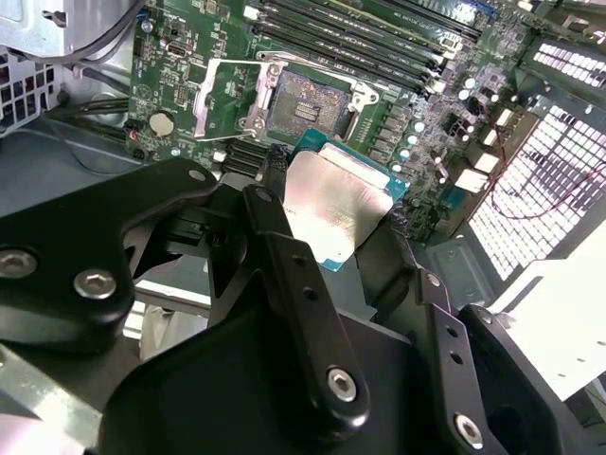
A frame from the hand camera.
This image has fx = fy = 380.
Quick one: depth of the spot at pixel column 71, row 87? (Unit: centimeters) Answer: It's about 32.2cm away.
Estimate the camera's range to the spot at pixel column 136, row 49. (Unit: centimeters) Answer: I'd say 28.8cm.
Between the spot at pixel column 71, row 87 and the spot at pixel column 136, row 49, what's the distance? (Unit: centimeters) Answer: The distance is about 8.1cm.
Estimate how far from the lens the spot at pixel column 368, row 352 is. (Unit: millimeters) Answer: Roughly 82mm.
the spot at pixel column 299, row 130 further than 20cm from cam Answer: yes
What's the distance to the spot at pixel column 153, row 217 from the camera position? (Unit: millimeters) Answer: About 86mm from the camera.
